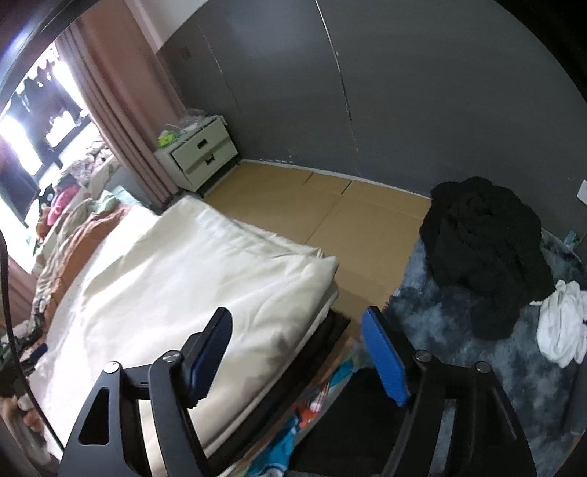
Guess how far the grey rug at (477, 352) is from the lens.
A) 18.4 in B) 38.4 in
A
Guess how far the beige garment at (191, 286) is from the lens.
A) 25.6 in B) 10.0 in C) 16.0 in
B
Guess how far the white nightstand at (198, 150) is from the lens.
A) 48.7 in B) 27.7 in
A
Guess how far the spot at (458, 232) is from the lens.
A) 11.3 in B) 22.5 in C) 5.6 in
B
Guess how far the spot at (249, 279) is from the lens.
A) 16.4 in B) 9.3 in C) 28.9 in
B
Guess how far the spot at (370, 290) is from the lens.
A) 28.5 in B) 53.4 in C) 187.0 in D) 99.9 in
A
